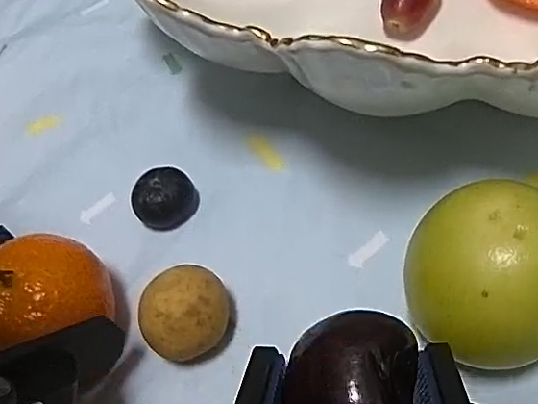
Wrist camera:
Q1. If every pixel's x is replaced by image width minus x, does the dark plum then sit to the left or right of the tan round fruit at (x=184, y=313)?
A1. left

Q2. Suppose the picture is rotated 270 degrees clockwise. Is the blueberry then in the bottom or top half?
A2. bottom

Q3. Approaching the green apple to sweep it over to the dark plum: come at it from the right or left, in camera terms?
A3. right

Q4. Scanning this photo from top to bottom, which of the blueberry or the green apple do you reach last?
A4. the green apple

Q5. Which way, left or right in the camera's view, would the green apple move if kicked on the side turned toward the tan round fruit at (x=184, y=313)?
A5. right

